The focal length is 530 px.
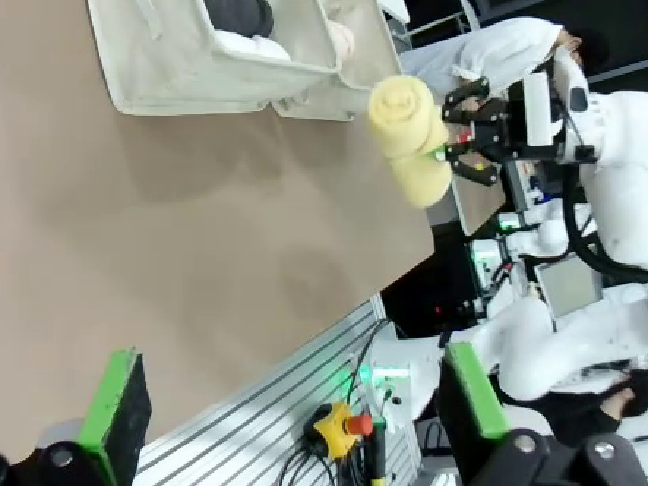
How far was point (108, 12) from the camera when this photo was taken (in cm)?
46.7

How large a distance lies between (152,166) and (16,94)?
0.165 m

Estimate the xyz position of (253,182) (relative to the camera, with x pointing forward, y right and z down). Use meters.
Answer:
(0.671, -0.089, -0.077)

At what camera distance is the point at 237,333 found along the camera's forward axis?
0.585 metres

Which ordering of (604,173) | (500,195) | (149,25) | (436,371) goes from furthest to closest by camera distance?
1. (500,195)
2. (436,371)
3. (604,173)
4. (149,25)

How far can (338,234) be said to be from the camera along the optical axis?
0.843 metres

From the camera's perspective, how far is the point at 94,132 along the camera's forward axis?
461 millimetres

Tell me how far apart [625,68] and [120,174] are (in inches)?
175.72

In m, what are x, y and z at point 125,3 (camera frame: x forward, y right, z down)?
(0.458, -0.194, -0.235)

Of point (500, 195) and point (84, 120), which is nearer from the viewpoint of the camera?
point (84, 120)

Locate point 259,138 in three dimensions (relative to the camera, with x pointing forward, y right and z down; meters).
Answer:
(0.706, -0.087, -0.142)

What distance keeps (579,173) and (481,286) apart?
159.1cm

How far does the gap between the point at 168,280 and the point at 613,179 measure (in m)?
0.522

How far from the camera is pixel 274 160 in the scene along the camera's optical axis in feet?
2.374

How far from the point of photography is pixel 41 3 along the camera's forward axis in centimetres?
42.2

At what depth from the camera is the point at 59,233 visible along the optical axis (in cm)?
40.9

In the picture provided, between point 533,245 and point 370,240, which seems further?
point 533,245

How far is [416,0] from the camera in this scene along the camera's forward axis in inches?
162.92

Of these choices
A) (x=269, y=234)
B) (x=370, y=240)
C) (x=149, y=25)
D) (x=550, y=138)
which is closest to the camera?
(x=149, y=25)

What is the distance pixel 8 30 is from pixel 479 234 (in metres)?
2.090

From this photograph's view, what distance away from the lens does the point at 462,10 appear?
13.269 feet

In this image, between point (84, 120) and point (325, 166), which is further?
point (325, 166)

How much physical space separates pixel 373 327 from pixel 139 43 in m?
0.905
